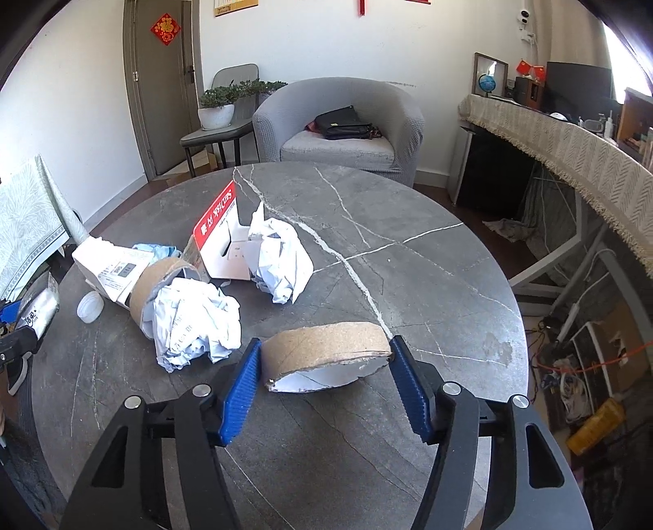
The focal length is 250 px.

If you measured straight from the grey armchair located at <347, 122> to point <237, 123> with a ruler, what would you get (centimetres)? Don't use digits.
Sixty-five centimetres.
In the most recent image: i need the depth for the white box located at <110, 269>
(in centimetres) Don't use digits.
Fourteen centimetres.
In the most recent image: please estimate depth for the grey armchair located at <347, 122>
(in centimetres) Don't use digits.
One hundred seven centimetres.
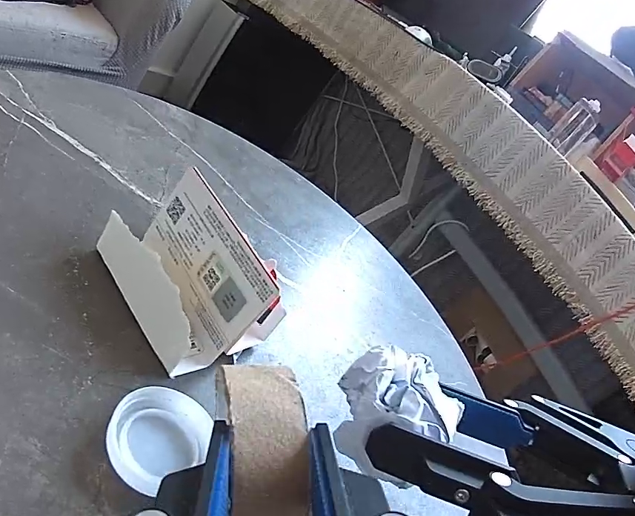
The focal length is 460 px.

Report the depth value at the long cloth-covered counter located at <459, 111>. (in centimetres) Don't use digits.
Eighty-seven centimetres.
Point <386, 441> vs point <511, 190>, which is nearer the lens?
Point <386, 441>.
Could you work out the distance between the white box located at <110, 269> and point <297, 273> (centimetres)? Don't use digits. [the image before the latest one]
Fifteen centimetres.
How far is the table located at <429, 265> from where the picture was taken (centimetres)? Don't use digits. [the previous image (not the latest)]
Nineteen centimetres.
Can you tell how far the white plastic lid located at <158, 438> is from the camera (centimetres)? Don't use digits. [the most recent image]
Fifteen centimetres.
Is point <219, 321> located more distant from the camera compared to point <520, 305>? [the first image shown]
No.
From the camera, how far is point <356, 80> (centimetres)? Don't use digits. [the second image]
One hundred six centimetres.
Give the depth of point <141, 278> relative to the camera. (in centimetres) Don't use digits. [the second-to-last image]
Twelve centimetres.
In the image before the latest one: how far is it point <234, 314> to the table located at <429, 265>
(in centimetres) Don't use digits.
Fifteen centimetres.
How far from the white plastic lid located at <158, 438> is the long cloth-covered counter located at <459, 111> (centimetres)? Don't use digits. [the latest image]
Eighty-nine centimetres.
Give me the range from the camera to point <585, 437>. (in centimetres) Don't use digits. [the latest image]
Sixteen centimetres.
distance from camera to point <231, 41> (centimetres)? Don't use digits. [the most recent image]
One hundred thirty-six centimetres.
